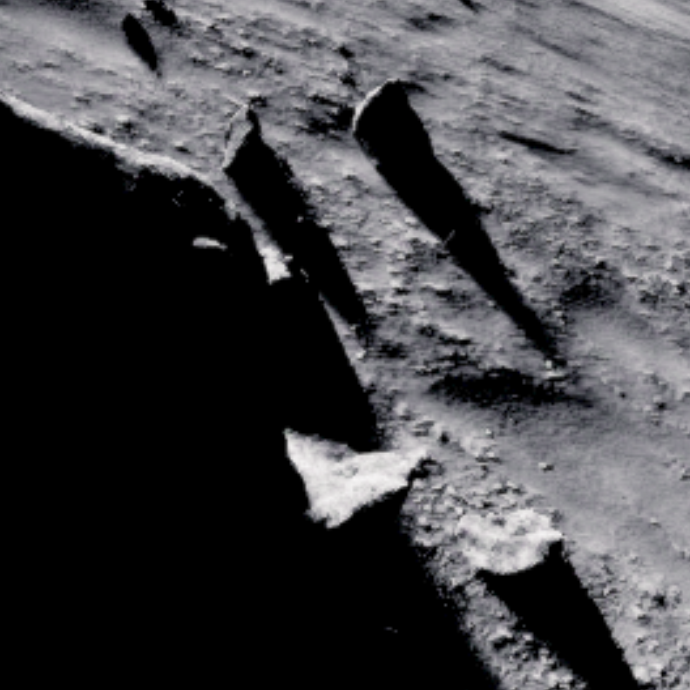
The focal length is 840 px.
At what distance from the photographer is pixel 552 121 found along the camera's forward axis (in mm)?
8550

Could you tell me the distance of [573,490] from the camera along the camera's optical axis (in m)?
4.01

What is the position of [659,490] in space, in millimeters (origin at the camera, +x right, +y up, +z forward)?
(1590, -736, 4333)

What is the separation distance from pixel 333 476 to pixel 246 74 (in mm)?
3921

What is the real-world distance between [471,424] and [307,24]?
4838 millimetres

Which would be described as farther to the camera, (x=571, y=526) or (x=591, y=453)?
(x=591, y=453)

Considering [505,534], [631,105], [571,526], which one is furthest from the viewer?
[631,105]

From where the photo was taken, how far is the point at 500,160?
7002 millimetres

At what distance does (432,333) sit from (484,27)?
710 centimetres

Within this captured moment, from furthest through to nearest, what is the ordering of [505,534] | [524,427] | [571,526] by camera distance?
1. [524,427]
2. [571,526]
3. [505,534]

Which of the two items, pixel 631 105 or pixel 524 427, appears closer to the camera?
pixel 524 427

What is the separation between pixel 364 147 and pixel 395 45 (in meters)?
2.75

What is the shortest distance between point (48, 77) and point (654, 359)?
4095 millimetres

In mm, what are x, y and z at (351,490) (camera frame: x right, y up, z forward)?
(18, -497, 2871)

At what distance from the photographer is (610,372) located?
5052 millimetres

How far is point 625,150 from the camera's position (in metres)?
8.92

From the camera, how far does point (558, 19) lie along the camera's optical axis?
12.7m

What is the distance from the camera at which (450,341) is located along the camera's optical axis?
14.8ft

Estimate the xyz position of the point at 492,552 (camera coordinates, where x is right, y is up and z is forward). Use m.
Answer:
(0.58, -0.82, 3.34)

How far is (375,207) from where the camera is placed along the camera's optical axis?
5.33 metres

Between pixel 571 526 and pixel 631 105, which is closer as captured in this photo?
pixel 571 526

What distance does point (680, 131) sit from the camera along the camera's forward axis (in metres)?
10.6

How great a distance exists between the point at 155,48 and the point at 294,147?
1242mm
